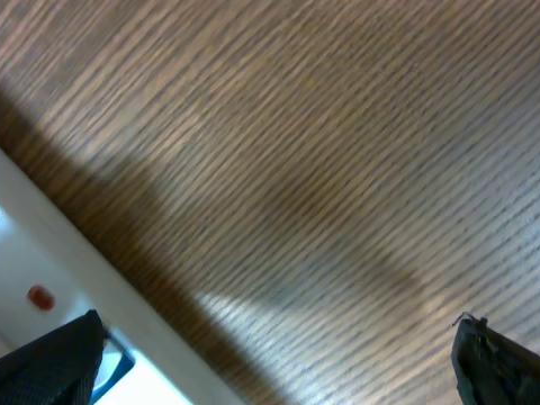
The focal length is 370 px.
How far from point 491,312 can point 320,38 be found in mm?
91

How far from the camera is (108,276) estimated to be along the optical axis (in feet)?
0.368

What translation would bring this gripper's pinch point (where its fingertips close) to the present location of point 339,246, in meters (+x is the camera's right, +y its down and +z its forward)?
(0.018, -0.022, 0.012)

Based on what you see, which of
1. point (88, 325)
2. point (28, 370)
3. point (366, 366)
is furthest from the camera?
point (366, 366)

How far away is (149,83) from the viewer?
10.6 centimetres

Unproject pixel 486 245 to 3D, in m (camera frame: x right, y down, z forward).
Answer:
(0.061, 0.012, 0.100)

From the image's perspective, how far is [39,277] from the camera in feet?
0.325

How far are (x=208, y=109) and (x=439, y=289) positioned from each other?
0.085 m

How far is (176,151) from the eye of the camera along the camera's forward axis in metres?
0.108

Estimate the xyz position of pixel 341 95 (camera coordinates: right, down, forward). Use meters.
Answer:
(0.019, -0.029, 0.099)

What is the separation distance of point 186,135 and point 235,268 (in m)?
0.042

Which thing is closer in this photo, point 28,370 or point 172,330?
point 28,370

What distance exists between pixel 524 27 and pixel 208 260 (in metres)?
0.106

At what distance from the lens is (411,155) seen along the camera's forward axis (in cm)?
9.9

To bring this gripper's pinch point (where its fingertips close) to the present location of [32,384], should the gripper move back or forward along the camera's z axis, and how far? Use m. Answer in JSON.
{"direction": "back", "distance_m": 0.025}

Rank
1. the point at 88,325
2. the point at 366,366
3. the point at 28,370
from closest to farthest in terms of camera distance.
the point at 28,370 → the point at 88,325 → the point at 366,366

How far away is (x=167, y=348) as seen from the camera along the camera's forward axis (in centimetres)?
11.0

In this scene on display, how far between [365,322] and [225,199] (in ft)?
0.183

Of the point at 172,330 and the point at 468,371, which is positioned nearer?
the point at 468,371

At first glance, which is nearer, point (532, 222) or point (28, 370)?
point (28, 370)

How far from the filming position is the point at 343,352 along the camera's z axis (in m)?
0.112

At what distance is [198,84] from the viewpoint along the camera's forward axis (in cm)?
10.4

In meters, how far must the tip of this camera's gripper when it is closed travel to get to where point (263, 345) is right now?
0.024

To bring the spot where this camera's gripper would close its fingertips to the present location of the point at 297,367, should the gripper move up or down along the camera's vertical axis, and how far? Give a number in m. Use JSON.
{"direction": "down", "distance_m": 0.018}

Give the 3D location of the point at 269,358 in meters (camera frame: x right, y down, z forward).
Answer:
(0.000, 0.050, 0.116)

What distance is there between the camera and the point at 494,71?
0.092 metres

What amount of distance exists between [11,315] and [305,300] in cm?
8.1
